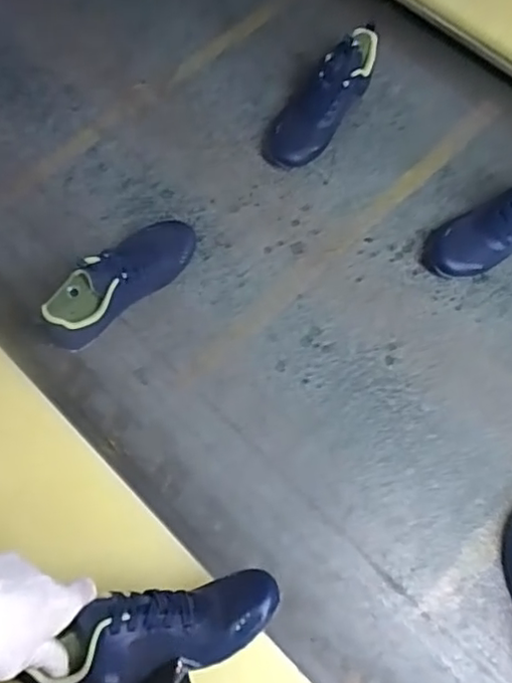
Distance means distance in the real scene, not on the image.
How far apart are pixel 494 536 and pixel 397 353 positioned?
8.87 inches

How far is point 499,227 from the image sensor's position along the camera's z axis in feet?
2.637

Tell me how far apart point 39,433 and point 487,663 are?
506mm

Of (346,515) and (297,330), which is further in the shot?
(297,330)

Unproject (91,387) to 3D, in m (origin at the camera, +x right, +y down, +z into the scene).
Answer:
(-0.192, 0.054, 0.706)

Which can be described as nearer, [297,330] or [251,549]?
[251,549]

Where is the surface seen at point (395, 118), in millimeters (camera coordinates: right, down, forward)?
(194, -316, 918)

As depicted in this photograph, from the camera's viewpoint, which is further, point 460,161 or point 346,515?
point 460,161

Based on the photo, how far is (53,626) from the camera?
1.501 ft

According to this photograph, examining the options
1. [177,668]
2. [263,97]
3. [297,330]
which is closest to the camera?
[177,668]

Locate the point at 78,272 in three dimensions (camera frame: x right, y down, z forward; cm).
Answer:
(-19.8, -7.6, 67.9)

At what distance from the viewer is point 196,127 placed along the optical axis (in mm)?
880

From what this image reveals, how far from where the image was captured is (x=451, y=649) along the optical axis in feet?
2.099

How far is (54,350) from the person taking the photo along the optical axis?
718 millimetres

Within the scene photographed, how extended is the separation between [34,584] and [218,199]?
53.8 centimetres

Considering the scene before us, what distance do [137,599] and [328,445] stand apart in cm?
28.6

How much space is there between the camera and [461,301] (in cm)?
80.9

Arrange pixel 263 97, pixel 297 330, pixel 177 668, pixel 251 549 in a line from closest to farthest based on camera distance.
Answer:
1. pixel 177 668
2. pixel 251 549
3. pixel 297 330
4. pixel 263 97

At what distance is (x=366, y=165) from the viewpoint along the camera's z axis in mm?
881

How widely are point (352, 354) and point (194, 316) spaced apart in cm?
19.5

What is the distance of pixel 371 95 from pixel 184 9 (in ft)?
1.030

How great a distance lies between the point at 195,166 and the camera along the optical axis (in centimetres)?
85.0

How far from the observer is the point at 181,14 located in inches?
37.42
